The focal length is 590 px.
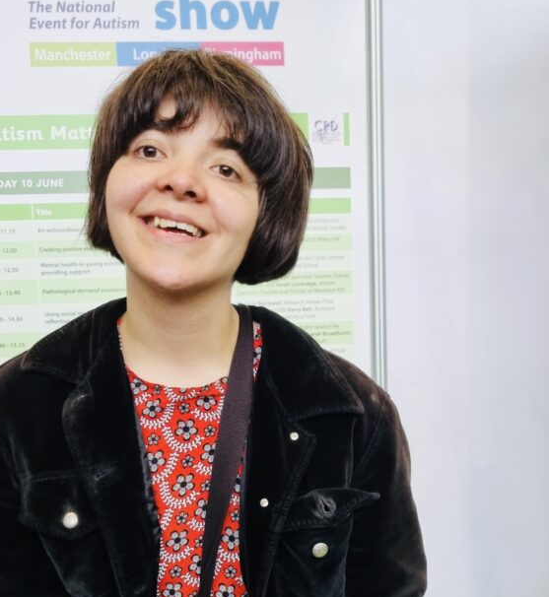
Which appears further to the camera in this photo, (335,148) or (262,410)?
(335,148)

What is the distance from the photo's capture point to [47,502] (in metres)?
0.75

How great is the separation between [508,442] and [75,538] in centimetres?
119

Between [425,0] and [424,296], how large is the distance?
2.39 feet

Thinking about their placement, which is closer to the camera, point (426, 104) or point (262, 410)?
point (262, 410)

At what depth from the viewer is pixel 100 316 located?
86 centimetres

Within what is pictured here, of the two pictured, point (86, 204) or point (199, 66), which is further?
point (86, 204)

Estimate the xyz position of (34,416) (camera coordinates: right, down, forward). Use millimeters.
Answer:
(-318, 156, 778)

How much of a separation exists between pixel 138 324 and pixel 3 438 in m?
0.23

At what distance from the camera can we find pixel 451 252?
1.53 metres

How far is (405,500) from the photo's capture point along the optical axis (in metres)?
0.87

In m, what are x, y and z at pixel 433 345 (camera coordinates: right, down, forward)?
(0.42, 0.12, 1.55)

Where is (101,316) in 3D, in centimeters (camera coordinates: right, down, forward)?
(-25, 3, 86)

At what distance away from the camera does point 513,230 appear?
4.98 feet

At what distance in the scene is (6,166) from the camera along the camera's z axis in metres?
1.50

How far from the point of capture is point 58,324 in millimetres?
1545

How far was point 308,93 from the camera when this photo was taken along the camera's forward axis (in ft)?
5.03

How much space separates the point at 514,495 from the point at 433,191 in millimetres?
830

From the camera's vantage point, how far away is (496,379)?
1.54 metres

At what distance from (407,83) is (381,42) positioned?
117 mm

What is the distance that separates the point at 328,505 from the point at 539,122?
1.17 metres
